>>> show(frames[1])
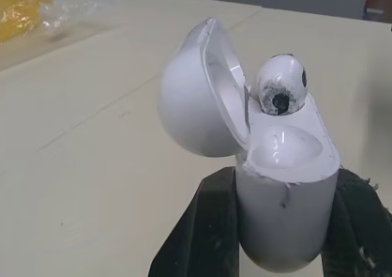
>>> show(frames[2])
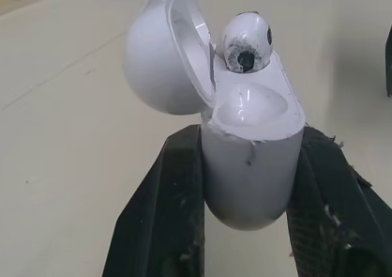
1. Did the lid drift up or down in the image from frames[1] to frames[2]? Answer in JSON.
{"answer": "up"}
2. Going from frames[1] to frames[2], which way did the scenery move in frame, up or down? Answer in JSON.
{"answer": "up"}
